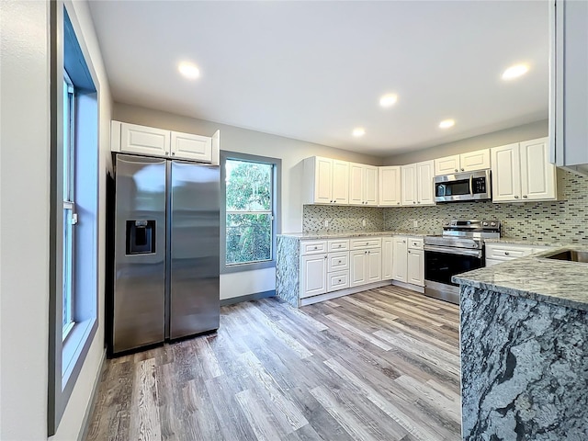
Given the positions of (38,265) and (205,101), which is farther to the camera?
(205,101)

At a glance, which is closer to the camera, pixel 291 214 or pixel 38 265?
pixel 38 265

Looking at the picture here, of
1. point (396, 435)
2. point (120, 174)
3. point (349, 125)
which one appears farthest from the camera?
point (349, 125)

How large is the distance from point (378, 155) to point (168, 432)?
5.14 meters

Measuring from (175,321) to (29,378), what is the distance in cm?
183

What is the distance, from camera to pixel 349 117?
3.23 m

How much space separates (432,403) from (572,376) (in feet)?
3.39

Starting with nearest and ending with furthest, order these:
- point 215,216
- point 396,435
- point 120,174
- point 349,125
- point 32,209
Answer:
1. point 32,209
2. point 396,435
3. point 120,174
4. point 215,216
5. point 349,125

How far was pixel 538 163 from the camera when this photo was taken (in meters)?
3.12

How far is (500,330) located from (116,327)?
2691 mm

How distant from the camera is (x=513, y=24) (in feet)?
5.49

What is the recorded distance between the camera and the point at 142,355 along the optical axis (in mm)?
2266

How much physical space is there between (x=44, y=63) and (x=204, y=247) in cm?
193

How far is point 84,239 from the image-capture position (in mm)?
1724

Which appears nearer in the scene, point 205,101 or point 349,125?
point 205,101

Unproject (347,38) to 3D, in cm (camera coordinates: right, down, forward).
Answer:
(38, -130, 183)

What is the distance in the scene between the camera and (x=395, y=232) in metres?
4.51

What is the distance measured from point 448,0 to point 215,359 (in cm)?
302

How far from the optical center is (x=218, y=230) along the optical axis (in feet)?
8.87

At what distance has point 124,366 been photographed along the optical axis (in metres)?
2.09

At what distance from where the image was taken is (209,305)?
2666mm

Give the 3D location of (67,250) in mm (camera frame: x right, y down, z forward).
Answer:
(-1394, 184, 1572)

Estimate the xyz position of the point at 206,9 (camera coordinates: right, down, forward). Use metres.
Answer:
(-0.55, -1.31, 1.59)
